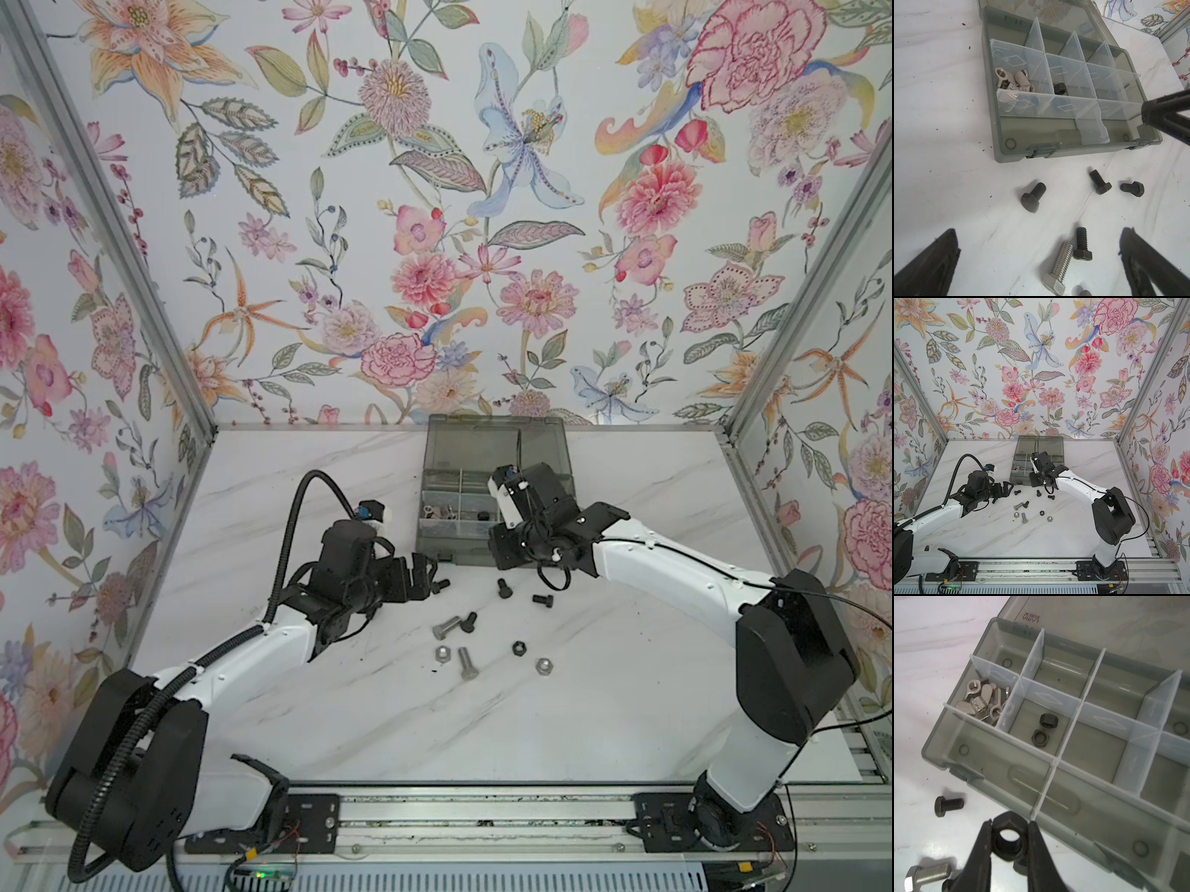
(1) More than 3 inches between the camera and the spot at pixel 1126,879? (yes/no)
Solution: yes
(2) Tell me the distance between the black nut seen at 1014,849 and the spot at pixel 1082,837. In inches, please.
Solution: The distance is about 5.7 inches.
(3) What is the depth value of the black nut seen at 1014,849, in inches?
Solution: Roughly 3.7 inches from the viewpoint.
(4) Tell me the distance from the viewpoint to the spot at pixel 1133,850. In inches, please.
Solution: 8.5 inches, roughly.
(5) Nearer to camera: the spot at pixel 1069,616, or the spot at pixel 973,843?
Solution: The spot at pixel 973,843, by the look of it.
(6) What's the z-distance of the spot at pixel 1082,837 from the camera, in inches?
Solution: About 8.4 inches.
(7) From where this photo was taken, how far away is the spot at pixel 953,863, in inches?
Solution: I'd say 7.9 inches.
